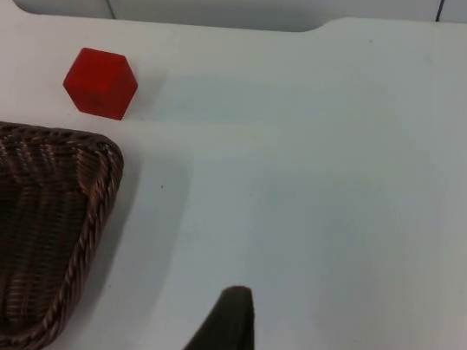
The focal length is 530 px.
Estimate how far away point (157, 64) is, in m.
0.601
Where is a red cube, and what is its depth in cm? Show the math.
Pixel: (100, 84)
Edges: (66, 75), (135, 92)
Apparent size = √((135 - 66)² + (92 - 75)²) = 71 px
True size ≈ 7.1 cm
Depth = focal length · true size / apparent size = 530 · 7.1 / 71 = 53.0 cm
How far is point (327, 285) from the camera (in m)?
0.466
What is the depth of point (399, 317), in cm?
45.0
